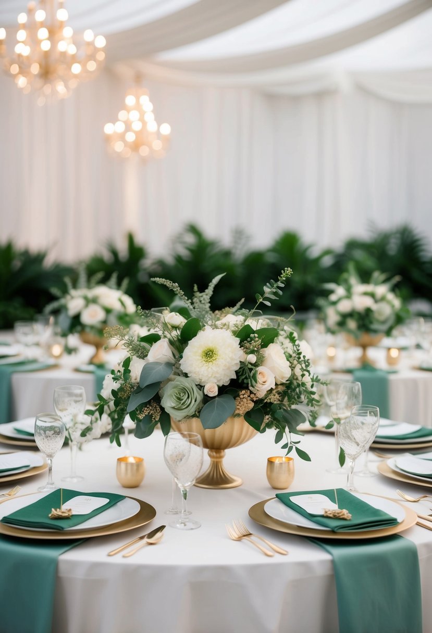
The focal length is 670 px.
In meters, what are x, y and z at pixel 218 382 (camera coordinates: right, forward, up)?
(0.01, 1.56, -0.15)

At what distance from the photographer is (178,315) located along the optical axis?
67.4 inches

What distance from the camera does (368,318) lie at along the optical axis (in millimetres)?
3545

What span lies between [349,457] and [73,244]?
318 inches

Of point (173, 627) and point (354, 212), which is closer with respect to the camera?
point (173, 627)

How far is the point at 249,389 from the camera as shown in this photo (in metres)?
1.59

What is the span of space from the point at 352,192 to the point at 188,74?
121 inches

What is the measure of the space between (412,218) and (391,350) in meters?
7.27

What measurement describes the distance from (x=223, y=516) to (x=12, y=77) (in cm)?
725

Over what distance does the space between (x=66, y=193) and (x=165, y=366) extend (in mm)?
7896

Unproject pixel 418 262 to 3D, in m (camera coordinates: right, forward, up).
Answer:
(2.35, 7.73, 0.63)

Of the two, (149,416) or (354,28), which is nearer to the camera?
(149,416)

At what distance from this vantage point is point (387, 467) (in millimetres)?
1873

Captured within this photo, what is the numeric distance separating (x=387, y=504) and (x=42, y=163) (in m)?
7.96

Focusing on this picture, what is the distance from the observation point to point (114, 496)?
155 cm

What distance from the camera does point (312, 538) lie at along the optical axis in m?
1.37

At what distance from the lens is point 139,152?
8.45m

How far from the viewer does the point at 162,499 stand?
5.38 ft

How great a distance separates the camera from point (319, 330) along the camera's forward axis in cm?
369

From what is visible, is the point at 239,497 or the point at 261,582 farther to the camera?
the point at 239,497

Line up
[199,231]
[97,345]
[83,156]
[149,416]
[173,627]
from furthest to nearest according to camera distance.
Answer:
[83,156], [199,231], [97,345], [149,416], [173,627]

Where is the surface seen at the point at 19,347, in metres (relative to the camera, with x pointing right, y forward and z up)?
(-1.17, 3.94, -0.19)

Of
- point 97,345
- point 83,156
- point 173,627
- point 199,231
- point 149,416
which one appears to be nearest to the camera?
point 173,627
